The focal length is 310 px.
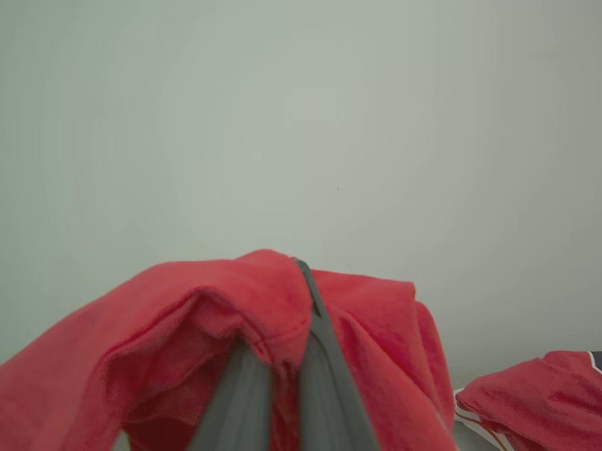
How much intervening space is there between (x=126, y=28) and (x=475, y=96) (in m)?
0.68

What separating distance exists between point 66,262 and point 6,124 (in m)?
0.32

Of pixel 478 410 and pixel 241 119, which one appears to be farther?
pixel 241 119

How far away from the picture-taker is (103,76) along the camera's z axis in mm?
612

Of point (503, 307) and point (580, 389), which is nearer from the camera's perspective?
point (580, 389)

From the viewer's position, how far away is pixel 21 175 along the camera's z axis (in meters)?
0.65

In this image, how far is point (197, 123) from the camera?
0.62 metres

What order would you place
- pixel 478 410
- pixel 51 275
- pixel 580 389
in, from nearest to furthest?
pixel 580 389 → pixel 478 410 → pixel 51 275

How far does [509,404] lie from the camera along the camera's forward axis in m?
0.27

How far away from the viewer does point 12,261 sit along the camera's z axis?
68.4 centimetres

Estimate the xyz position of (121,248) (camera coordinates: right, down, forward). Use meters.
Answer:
(-0.405, 0.052, 0.668)

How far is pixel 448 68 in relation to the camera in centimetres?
58.5

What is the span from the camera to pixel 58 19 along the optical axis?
0.60 m

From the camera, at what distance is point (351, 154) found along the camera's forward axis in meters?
0.62

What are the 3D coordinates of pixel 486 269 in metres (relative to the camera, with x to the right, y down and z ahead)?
(0.389, 0.092, 0.644)

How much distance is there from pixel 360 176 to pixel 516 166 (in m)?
0.30

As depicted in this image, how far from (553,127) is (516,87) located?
4.21 inches

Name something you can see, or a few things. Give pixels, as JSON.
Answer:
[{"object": "garment", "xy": [174, 325]}]
